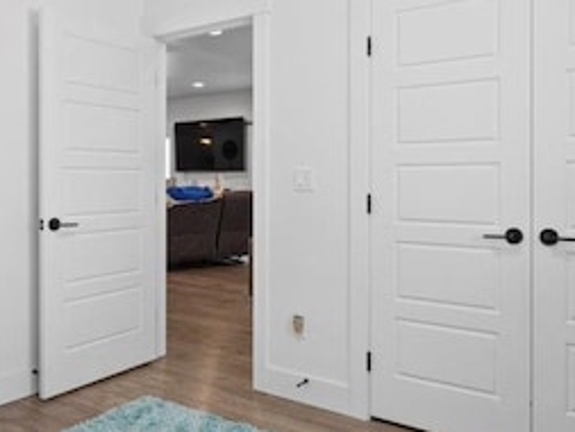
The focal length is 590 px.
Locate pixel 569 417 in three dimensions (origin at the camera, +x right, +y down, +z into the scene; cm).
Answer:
(113, 80, 253)

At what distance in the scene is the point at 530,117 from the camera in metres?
2.52

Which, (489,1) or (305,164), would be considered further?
(305,164)

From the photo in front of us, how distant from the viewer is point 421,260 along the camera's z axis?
285 cm

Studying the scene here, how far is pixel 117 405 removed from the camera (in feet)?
10.1

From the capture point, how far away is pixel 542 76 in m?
2.48

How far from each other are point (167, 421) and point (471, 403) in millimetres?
1390

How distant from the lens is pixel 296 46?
3.12 m

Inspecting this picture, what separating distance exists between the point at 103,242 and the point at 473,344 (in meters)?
2.06

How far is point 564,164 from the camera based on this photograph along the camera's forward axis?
2.46 meters

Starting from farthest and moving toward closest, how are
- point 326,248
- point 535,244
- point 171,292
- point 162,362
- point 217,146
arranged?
point 217,146 → point 171,292 → point 162,362 → point 326,248 → point 535,244

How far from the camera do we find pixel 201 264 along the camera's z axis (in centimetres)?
763

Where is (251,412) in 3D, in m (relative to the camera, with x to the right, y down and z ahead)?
(-0.19, 0.97, 3.06)

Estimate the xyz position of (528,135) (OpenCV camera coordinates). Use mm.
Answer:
(1002, -347, 2531)

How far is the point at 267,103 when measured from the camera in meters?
3.23

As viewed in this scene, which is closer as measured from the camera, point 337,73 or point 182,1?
point 337,73

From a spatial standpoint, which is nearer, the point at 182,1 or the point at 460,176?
the point at 460,176

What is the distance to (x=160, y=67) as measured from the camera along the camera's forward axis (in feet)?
12.4

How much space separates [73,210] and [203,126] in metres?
7.07

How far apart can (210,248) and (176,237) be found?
63cm

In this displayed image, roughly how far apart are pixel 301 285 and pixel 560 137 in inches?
57.3

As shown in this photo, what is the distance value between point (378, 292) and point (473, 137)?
869mm

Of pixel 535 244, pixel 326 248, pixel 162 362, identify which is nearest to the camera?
pixel 535 244
